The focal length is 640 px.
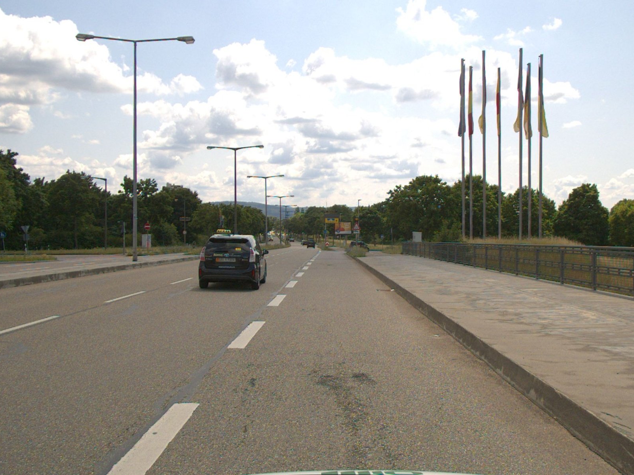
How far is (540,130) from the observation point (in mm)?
66417

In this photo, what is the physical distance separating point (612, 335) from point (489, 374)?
7.41ft

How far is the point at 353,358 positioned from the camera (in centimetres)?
796

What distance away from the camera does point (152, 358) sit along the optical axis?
7.79m

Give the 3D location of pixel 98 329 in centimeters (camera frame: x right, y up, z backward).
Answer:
(-339, -136, -1005)

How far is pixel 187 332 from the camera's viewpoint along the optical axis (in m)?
9.78

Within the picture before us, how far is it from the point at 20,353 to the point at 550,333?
6870 mm

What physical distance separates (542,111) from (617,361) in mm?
65860

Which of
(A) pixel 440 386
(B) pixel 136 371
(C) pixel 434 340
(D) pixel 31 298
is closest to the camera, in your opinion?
(A) pixel 440 386

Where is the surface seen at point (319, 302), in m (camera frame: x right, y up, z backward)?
(0.06, -1.44, -14.84)

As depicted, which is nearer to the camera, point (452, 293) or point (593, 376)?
point (593, 376)

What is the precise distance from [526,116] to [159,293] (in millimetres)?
62611

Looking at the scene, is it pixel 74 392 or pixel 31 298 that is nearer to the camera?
pixel 74 392

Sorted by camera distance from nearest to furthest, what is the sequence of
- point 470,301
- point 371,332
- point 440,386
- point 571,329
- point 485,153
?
1. point 440,386
2. point 571,329
3. point 371,332
4. point 470,301
5. point 485,153

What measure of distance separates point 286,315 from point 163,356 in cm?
453

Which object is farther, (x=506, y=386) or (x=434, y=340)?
(x=434, y=340)

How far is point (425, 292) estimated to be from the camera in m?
15.2

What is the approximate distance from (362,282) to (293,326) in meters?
11.2

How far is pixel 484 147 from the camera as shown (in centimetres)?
6535

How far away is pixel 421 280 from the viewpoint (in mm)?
19454

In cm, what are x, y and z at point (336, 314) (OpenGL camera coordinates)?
(38, -143, -1249)

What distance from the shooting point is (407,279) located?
64.2 ft

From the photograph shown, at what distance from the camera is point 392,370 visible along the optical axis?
727cm
